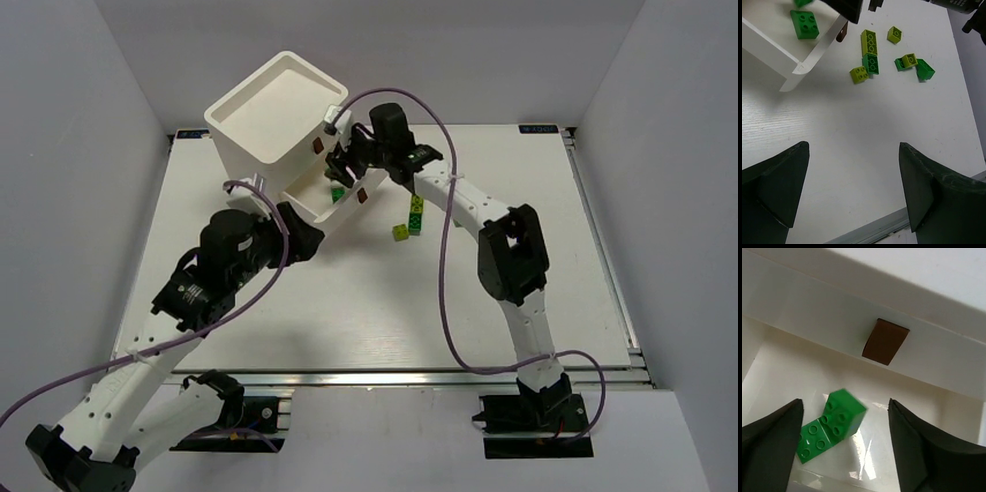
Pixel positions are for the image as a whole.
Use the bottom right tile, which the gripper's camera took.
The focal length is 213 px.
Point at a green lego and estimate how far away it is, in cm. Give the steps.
Position in the image: (812, 444)
Edge pixels: (804, 425), (818, 454)
Span in pixels = √((818 - 804)² + (454 - 425)²) = 32 px
Physical span ≈ 3.1 cm
Distance = focal length · physical span / span in pixels = 213 · 3.1 / 32 = 20.6 cm
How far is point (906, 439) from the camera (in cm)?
10.3
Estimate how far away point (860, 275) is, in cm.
9.8
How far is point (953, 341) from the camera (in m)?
0.123
